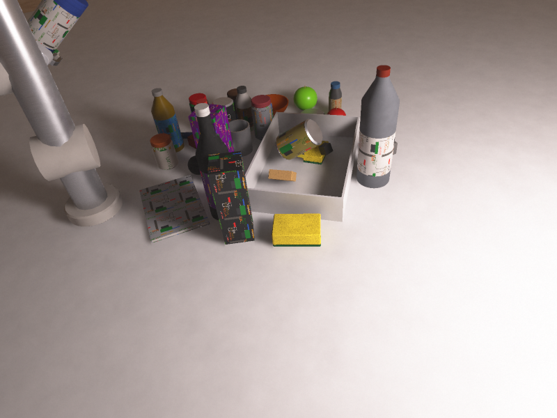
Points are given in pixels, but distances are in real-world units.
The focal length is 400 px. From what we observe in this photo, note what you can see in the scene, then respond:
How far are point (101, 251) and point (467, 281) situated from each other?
838mm

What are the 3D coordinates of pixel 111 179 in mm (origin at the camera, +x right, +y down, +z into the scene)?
(-499, -88, 1194)

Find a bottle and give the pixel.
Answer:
(166, 118)

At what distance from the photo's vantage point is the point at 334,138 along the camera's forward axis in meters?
1.251

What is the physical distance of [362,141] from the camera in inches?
39.20

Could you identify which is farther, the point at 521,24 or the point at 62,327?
the point at 521,24

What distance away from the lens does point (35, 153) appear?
2.978 ft

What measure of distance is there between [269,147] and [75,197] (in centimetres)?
55.0

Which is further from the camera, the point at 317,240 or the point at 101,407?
the point at 317,240

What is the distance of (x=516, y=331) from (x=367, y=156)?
0.498 metres

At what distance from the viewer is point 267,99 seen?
1210 mm

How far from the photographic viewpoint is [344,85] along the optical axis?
4.986ft

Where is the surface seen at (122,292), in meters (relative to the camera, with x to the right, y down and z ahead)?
(-0.343, 0.184, 0.878)

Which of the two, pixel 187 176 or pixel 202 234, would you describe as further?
pixel 187 176

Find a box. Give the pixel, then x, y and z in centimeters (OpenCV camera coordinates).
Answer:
[231, 196], at (-10.1, -2.6, 86.2)

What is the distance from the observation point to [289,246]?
93.5cm

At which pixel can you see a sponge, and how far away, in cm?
[296,230], 92.0 cm

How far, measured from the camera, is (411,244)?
0.912 metres

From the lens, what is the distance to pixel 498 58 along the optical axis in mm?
1580

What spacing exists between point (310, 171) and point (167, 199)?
40.3 centimetres
